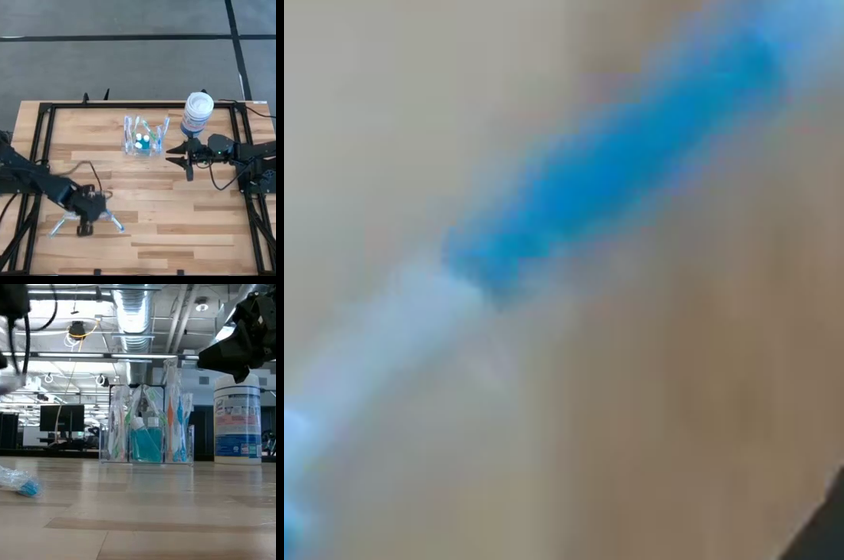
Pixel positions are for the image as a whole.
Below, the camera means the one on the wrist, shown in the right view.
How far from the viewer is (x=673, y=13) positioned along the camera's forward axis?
0.170m

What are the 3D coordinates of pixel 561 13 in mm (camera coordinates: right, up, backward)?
(1, 36, -170)

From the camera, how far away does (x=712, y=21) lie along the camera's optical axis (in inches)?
6.68

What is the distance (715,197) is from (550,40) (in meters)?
0.030

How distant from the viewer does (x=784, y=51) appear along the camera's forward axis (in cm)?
16.7

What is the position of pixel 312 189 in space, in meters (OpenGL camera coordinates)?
(-0.031, 0.012, -0.173)

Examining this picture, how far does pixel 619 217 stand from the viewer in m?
0.170

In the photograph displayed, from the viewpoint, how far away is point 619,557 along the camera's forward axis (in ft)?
0.566

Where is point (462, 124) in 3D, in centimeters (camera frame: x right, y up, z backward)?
(-1.2, 2.1, -17.1)

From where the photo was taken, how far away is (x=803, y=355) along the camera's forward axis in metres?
0.170

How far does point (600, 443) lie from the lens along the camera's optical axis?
0.172 metres

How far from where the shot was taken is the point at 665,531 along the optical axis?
17.2 centimetres

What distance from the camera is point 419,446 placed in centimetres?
17.3
